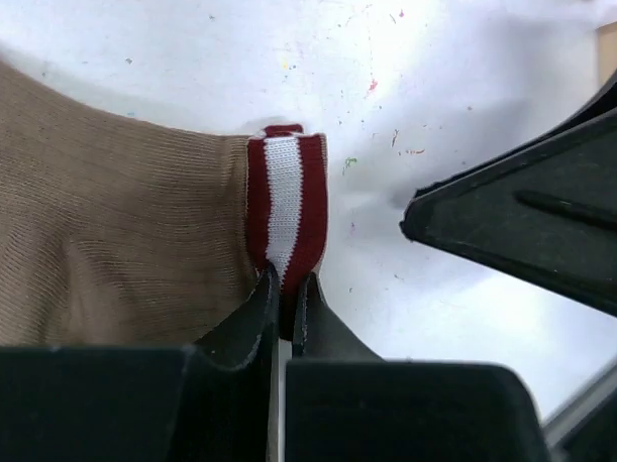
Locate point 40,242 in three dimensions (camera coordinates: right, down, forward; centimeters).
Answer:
(-8.0, 0.3, 11.8)

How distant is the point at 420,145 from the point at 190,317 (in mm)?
142

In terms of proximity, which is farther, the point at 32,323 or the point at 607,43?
the point at 607,43

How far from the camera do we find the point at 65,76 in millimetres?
121

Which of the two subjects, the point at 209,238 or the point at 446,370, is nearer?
the point at 446,370

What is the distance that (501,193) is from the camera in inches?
4.75

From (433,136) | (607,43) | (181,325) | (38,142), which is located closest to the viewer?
(38,142)

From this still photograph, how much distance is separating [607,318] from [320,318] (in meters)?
0.370

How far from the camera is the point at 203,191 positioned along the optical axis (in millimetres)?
142

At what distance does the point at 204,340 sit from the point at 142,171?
7.2 centimetres

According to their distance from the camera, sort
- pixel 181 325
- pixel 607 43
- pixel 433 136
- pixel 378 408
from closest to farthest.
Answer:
pixel 378 408, pixel 181 325, pixel 433 136, pixel 607 43

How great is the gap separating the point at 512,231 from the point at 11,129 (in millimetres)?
152

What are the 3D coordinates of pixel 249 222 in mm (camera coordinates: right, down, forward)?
(-22, -3, 149)

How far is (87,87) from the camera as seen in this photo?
0.124 meters

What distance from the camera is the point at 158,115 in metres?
0.136

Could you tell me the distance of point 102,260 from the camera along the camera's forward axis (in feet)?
0.413

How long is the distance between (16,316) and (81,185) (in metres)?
0.043

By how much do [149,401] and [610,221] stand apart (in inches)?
5.00

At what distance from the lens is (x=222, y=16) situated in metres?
0.146

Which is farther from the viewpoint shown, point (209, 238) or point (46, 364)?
point (209, 238)

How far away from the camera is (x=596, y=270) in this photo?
11.4 cm

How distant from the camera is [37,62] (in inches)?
4.60

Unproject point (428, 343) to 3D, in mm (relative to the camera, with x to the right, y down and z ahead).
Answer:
(67, 63, 220)
